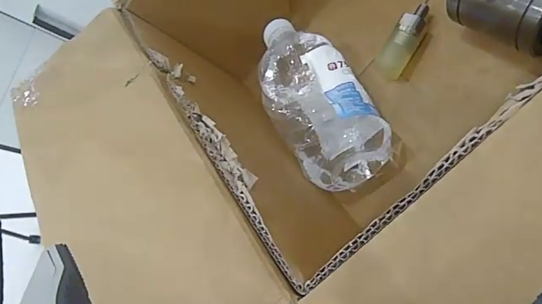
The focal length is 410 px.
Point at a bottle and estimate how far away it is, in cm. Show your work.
Pixel: (325, 117)
Endpoints: (276, 128), (356, 79)
Size in the image = sqrt((356 - 276)^2 + (128 - 79)^2) = 94 px
Real size: about 8.1 cm
Depth = focal length * real size / size in the image = 410 * 8.1 / 94 = 35.3 cm
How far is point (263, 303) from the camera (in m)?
0.196
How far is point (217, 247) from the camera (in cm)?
21.7
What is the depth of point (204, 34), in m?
0.403
